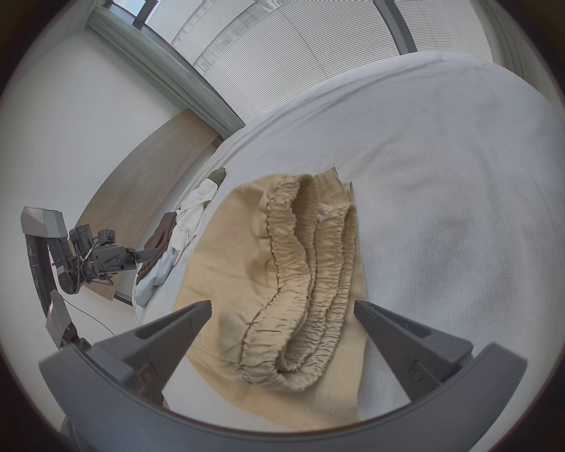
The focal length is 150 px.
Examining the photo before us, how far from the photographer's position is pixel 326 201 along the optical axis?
0.152 metres

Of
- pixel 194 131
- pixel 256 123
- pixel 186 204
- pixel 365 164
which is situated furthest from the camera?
pixel 194 131

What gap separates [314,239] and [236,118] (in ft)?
4.619

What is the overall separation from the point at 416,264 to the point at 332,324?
2.90 inches

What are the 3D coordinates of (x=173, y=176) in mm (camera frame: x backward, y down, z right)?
(-912, -353, -763)

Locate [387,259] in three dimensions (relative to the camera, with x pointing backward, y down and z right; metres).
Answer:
(-0.102, 0.026, 0.081)

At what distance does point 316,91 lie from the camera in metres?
0.543

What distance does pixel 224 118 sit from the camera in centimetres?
107.7

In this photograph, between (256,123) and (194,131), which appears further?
(194,131)

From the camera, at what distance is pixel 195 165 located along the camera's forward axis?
1.089 metres

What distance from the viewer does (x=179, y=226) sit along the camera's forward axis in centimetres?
40.4

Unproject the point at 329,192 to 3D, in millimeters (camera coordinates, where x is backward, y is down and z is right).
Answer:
(-156, -36, 50)

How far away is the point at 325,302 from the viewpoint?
9.7 centimetres

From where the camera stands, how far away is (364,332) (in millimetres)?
84

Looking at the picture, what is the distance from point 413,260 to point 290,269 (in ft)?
0.306

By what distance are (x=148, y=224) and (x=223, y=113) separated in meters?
1.026

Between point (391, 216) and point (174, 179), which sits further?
point (174, 179)

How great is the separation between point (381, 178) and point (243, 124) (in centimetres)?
136.6

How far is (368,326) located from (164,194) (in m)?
1.172

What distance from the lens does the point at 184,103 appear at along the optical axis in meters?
0.937

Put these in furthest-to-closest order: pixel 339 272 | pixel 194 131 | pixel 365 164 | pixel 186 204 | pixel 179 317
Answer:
pixel 194 131 > pixel 186 204 > pixel 365 164 > pixel 339 272 > pixel 179 317

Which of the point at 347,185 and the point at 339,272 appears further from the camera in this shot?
the point at 347,185

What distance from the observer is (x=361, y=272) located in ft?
0.349
